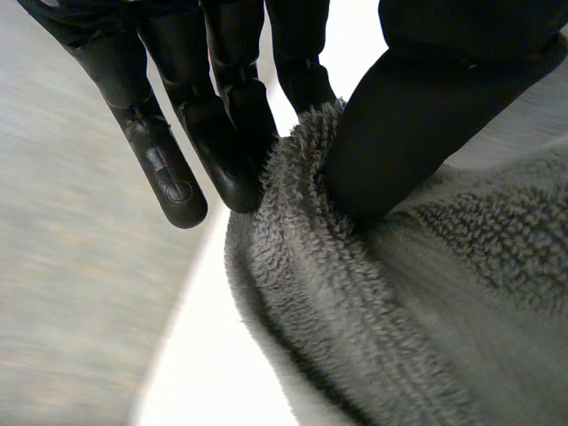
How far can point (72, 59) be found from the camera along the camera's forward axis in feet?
1.563

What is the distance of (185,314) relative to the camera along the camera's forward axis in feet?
1.880

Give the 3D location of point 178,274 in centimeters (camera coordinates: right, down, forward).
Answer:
(-18.1, 10.1, 59.5)

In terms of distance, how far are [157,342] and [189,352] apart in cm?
10.8

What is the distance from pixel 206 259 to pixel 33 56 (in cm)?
37.1

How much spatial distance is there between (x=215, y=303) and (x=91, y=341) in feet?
0.697

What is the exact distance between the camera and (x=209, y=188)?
1.967ft

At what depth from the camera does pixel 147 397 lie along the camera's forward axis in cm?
56.5

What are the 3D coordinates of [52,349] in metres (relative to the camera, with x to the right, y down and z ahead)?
(-0.346, 0.199, 0.515)

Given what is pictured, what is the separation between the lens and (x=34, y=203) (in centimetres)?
48.0

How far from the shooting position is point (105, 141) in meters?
0.512

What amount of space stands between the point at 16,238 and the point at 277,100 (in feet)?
1.461

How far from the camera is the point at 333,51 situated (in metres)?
0.513

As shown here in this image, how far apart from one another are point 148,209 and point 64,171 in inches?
4.98

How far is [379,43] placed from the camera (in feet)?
1.396

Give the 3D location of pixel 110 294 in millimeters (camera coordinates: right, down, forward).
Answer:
(-274, 123, 545)

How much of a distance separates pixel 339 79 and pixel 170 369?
1.635ft

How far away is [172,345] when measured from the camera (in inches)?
22.22

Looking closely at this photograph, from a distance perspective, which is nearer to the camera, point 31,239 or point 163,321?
point 31,239
